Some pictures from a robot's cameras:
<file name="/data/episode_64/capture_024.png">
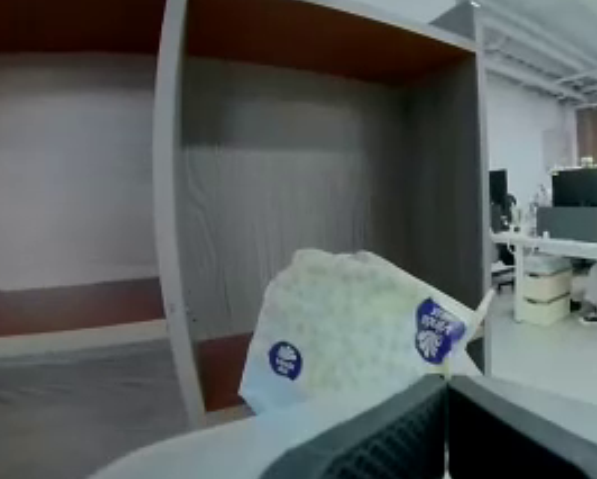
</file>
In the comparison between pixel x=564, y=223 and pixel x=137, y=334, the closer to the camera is pixel x=137, y=334.
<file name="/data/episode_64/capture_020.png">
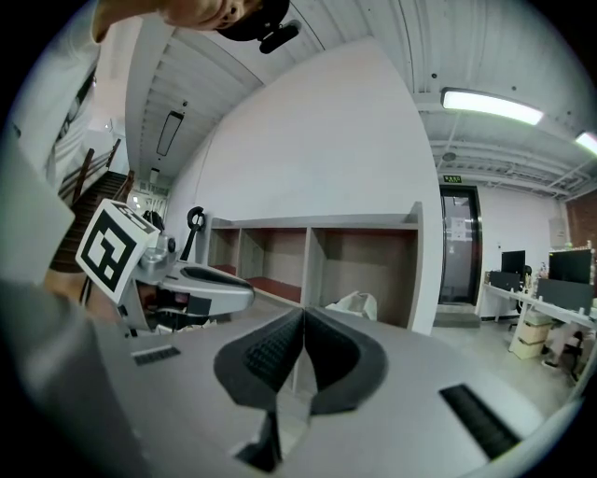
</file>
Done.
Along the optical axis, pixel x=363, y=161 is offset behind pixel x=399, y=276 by 8 cm.
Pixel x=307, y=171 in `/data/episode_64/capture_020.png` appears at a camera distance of 54 cm.
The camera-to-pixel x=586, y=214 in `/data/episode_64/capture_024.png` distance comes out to 165 cm.
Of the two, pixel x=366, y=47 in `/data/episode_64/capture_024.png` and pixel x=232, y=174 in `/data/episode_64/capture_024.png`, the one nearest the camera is pixel x=366, y=47 in `/data/episode_64/capture_024.png`.
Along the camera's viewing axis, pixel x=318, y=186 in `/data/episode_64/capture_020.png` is 50 cm out.
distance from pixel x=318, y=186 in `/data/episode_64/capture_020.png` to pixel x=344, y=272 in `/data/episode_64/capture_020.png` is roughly 32 cm
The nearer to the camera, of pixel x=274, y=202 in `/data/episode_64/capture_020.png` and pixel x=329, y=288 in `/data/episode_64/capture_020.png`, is pixel x=329, y=288 in `/data/episode_64/capture_020.png`.
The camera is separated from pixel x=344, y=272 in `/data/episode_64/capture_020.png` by 42 cm.
